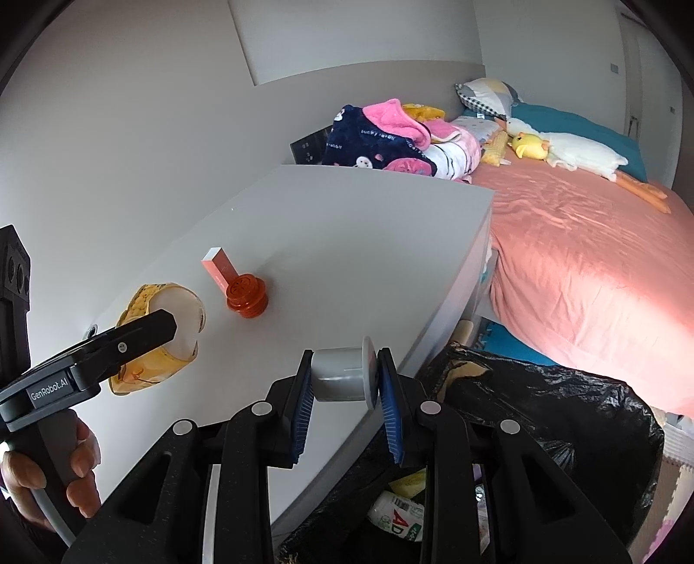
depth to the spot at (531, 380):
245 millimetres
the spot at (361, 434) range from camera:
188 millimetres
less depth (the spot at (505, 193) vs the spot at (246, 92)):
The spot at (246, 92)
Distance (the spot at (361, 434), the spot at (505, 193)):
946 millimetres
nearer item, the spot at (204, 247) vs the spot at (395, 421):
The spot at (395, 421)
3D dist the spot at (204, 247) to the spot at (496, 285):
793 millimetres
